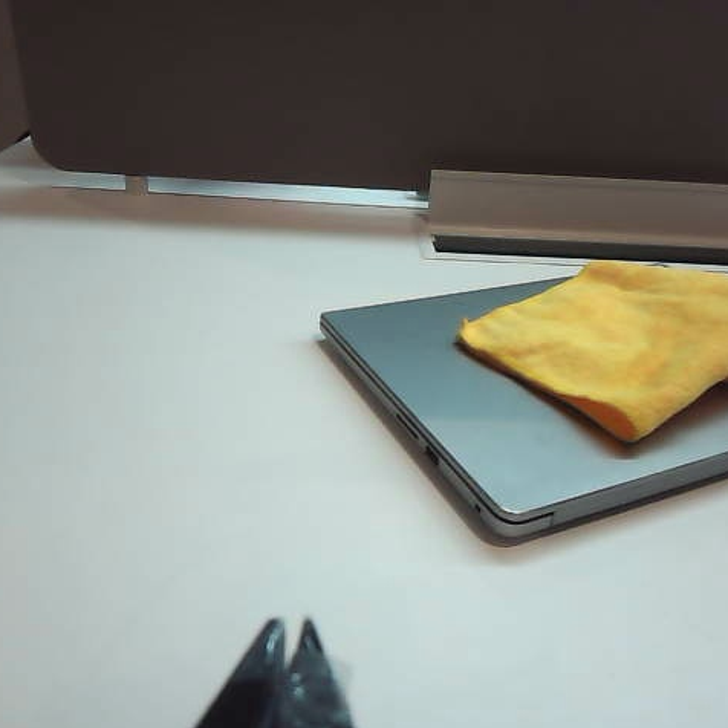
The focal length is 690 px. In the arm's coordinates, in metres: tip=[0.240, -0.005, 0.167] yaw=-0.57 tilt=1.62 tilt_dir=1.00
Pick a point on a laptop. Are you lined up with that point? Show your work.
Laptop: pixel (499, 419)
Spot straight below the gripper: below the image
Gap right in the image ≈ 0.091 m
Gap up in the image ≈ 0.267 m
Image right, in the arm's axes = (cos(yaw), sin(yaw)) = (cos(-0.57), sin(-0.57)) = (0.842, -0.540)
Image up, in the arm's axes = (-sin(yaw), cos(yaw)) = (0.540, 0.842)
Move = gap right · image right + gap up · image up = 0.091 · (0.842, -0.540) + 0.267 · (0.540, 0.842) = (0.221, 0.176) m
Goal = tip + move = (0.240, -0.005) + (0.221, 0.176) = (0.461, 0.171) m
Distance to move = √(0.221² + 0.176²) = 0.283 m
Lined up (within 0.02 m)? 0.283 ≥ 0.02, so no
